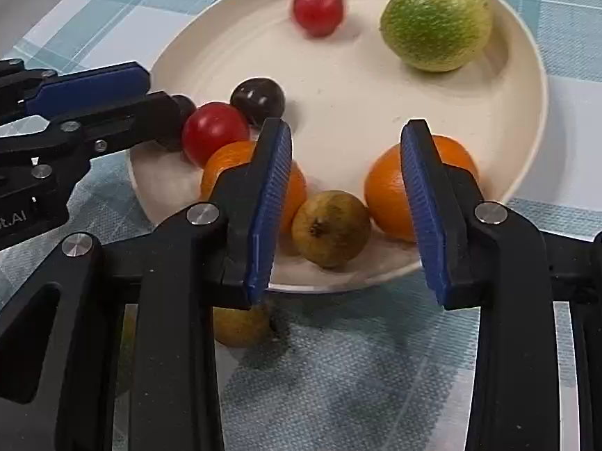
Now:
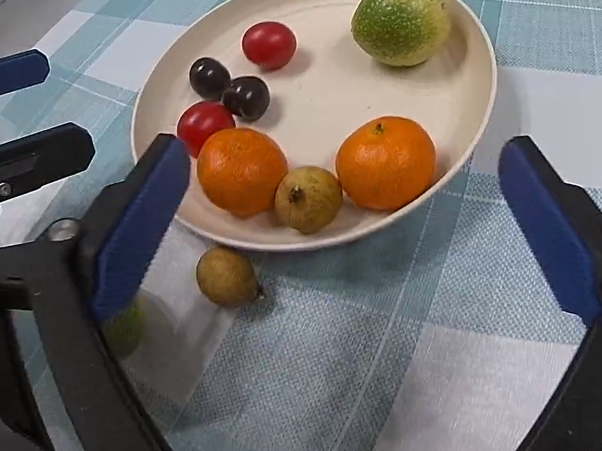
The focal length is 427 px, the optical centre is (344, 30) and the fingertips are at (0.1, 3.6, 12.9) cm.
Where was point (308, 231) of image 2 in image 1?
[330, 266]
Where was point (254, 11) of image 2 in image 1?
[268, 1]
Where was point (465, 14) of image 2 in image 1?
[508, 15]
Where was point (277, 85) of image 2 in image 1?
[293, 89]
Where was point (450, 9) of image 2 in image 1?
[492, 9]
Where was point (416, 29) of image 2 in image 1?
[456, 31]
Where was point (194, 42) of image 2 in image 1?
[202, 33]
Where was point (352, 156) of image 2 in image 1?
[385, 181]
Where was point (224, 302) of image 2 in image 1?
[230, 343]
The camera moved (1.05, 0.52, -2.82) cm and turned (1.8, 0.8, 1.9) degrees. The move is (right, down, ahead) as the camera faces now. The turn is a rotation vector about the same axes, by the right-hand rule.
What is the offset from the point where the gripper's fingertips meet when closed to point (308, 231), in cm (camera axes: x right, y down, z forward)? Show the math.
Same point in image 1: (330, 266)
Lens distortion: too large to triangulate
Estimated depth ≈ 15.5 cm
Right of the camera ≈ -1.4 cm
Down from the camera ≈ 7.9 cm
From the fingertips = (right, down, depth) - fingertips = (-1.4, 7.9, 15.5) - (0.1, 3.6, 12.9) = (-1.5, 4.3, 2.6) cm
Would closing now pinch that exact spot? no
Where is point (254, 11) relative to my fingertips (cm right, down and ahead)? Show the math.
Same point in image 1: (268, 1)
Lens distortion: small
Without the rotation = (268, 1) rotated by (-1.8, -0.8, -1.9) degrees = (261, 17)
Parallax in x = 261 - 254 = 7 px, too small to triangulate
Estimated depth ≈ 29.5 cm
Right of the camera = (x - centre x) · depth / focal length = (254 - 344) · 29.5 / 427 = -6.2 cm
Down from the camera = (y - centre y) · depth / focal length = (11 - 30) · 29.5 / 427 = -1.3 cm
From the fingertips = (right, down, depth) - fingertips = (-6.2, -1.3, 29.5) - (0.1, 3.6, 12.9) = (-6.3, -4.9, 16.6) cm
Would closing now pinch that exact spot? no
